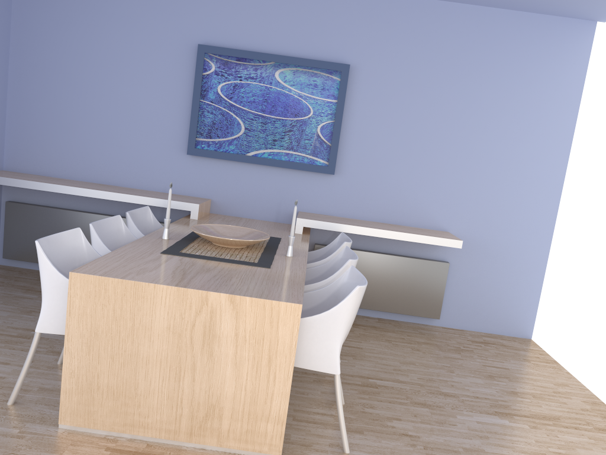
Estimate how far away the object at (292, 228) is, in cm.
316.5
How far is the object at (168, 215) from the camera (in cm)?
317.3
